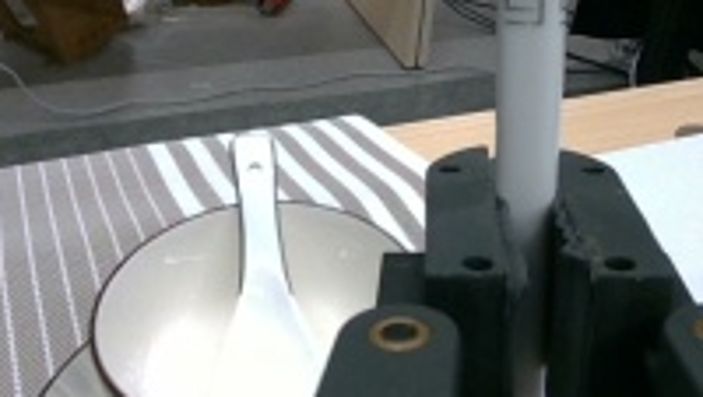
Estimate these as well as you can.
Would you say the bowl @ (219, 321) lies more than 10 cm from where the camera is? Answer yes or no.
yes
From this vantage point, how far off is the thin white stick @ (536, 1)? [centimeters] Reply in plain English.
Seen from the camera, the thin white stick @ (536, 1) lies at a depth of 8.4 cm.
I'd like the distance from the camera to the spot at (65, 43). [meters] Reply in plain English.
Looking through the camera, the spot at (65, 43) is about 1.852 m away.
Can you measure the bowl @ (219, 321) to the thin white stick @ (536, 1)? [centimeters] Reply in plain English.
The real-world distance between the bowl @ (219, 321) and the thin white stick @ (536, 1) is approximately 25.1 cm.
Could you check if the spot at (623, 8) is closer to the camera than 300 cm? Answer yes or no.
yes
